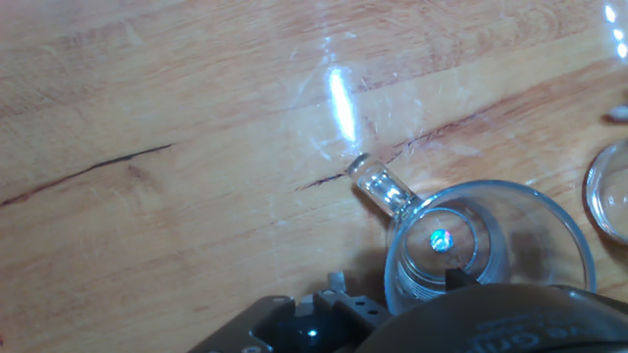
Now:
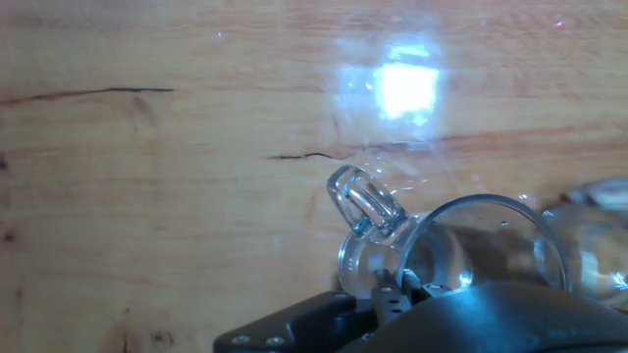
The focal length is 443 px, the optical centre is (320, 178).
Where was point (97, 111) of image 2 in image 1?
[85, 195]
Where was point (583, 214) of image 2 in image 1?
out of view
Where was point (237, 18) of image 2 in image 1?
[223, 43]
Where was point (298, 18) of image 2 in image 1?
[292, 24]
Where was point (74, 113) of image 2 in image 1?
[57, 206]
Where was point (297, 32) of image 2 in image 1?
[296, 40]
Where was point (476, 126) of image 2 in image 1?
[524, 81]
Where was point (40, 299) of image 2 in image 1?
out of view
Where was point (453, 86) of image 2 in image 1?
[486, 47]
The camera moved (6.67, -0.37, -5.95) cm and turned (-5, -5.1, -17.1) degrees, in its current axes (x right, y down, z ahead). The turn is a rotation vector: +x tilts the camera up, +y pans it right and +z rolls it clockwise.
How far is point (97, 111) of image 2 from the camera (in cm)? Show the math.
Same point in image 1: (85, 195)
Lens distortion: small
With the camera's turn undone = (85, 195) rotated by (5, 5.1, 17.1) degrees = (142, 95)
Shift in x = 142 - 97 = 45 px
Pixels from centre = 142 - 320 = -178 px
Depth = (focal length * move right - pixels from centre * move ahead) / shift = (443 * 6.67 - (-178) * (-5.95)) / 45 = (2954.81 - 1059.1) / 45 = 1895.71 / 45 = 42.1 cm
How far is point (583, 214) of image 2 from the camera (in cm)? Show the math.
Same point in image 1: out of view, so can't triangulate
Depth by eye ≈ 34.8 cm
